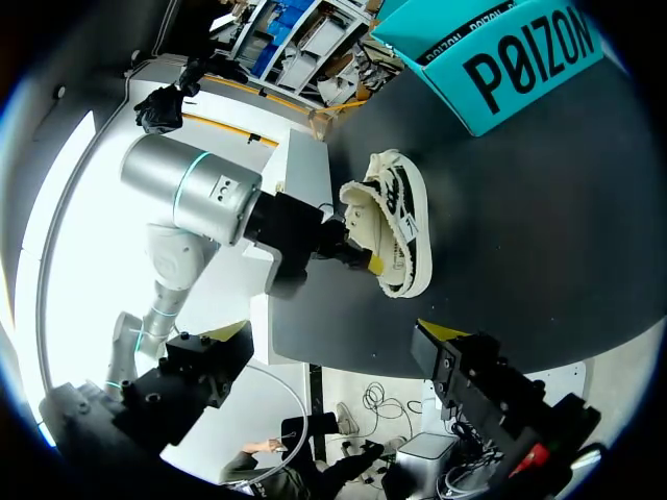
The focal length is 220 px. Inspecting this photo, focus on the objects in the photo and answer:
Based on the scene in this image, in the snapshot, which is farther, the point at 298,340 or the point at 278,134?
the point at 278,134

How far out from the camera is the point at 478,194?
25.5cm

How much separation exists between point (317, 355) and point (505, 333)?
0.429m

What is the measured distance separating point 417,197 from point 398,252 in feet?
0.306

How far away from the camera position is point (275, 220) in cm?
23.0

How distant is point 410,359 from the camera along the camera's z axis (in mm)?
296

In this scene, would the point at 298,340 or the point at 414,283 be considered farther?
the point at 298,340

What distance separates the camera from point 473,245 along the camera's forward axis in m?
0.254

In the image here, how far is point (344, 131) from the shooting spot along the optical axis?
605 millimetres

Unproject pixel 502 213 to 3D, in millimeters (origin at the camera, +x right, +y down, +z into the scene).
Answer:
(220, -46, 222)

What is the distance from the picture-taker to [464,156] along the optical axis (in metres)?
0.279

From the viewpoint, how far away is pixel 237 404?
1220 mm

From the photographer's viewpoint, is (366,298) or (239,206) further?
(366,298)

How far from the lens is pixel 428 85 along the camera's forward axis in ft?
1.139

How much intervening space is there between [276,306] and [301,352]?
239 mm

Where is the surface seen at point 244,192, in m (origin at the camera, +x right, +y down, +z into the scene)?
(-0.093, -0.058, 0.210)

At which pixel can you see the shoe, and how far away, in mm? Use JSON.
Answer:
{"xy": [401, 223], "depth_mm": 292}

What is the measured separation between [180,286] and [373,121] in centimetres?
54.7
